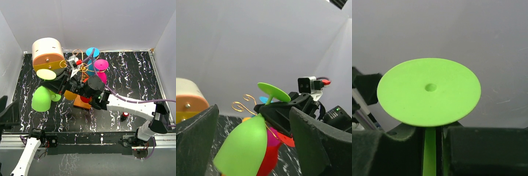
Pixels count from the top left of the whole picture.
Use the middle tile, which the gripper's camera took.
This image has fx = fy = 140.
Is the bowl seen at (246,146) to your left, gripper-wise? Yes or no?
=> Yes
